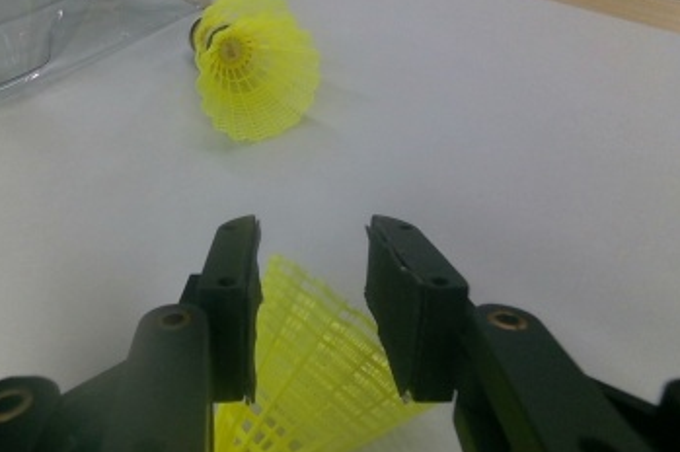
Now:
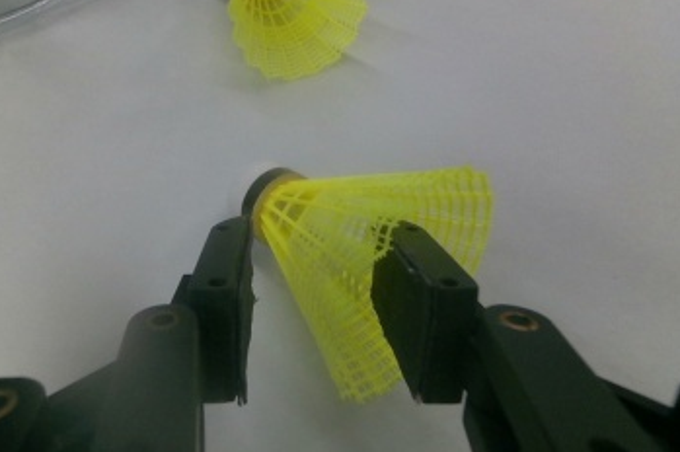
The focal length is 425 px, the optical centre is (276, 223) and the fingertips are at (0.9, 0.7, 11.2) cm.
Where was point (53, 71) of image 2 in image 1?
[40, 137]
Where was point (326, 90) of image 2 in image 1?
[288, 150]
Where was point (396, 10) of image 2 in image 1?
[349, 73]
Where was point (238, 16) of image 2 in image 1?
[207, 87]
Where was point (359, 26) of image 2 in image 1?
[317, 89]
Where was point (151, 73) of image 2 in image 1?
[129, 138]
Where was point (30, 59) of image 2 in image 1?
[18, 126]
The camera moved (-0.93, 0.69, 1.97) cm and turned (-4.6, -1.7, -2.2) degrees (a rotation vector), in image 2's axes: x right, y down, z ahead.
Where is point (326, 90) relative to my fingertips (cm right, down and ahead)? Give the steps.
In image 1: (288, 150)
Lens distortion: small
Corrected for the turn = (288, 150) rotated by (4.6, 1.7, 2.2) degrees = (304, 115)
Disparity in y = 115 − 90 = 25 px
Pixels from centre = 115 − 223 = -108 px
Depth = (focal length × move down − pixels from centre × move ahead) ÷ disparity = (425 × 0.69 − (-108) × 1.97) ÷ 25 = (293.25 − (-212.76)) ÷ 25 = 506.01 ÷ 25 = 20.2 cm
Right of the camera = (x − centre x) × depth ÷ focal length = (326 − 276) × 20.2 ÷ 425 = 2.4 cm
Down from the camera = (y − centre y) × depth ÷ focal length = (90 − 223) × 20.2 ÷ 425 = -6.3 cm
Offset = (right, down, depth) − fingertips = (2.4, -6.3, 20.2) − (0.9, 0.7, 11.2) = (1.5, -7.0, 9.0) cm
Between the fingers? no
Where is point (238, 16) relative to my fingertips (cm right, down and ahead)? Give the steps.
In image 1: (207, 87)
Lens distortion: small
Corrected for the turn = (207, 87) rotated by (4.6, 1.7, 2.2) degrees = (224, 47)
Disparity in y = 47 − 16 = 31 px
Pixels from centre = 47 − 223 = -176 px
Depth = (focal length × move down − pixels from centre × move ahead) ÷ disparity = (425 × 0.69 − (-176) × 1.97) ÷ 31 = (293.25 − (-346.72)) ÷ 31 = 639.97 ÷ 31 = 20.6 cm
Right of the camera = (x − centre x) × depth ÷ focal length = (238 − 276) × 20.6 ÷ 425 = -1.8 cm
Down from the camera = (y − centre y) × depth ÷ focal length = (16 − 223) × 20.6 ÷ 425 = -10.0 cm
Offset = (right, down, depth) − fingertips = (-1.8, -10.0, 20.6) − (0.9, 0.7, 11.2) = (-2.7, -10.7, 9.4) cm
Between the fingers? no
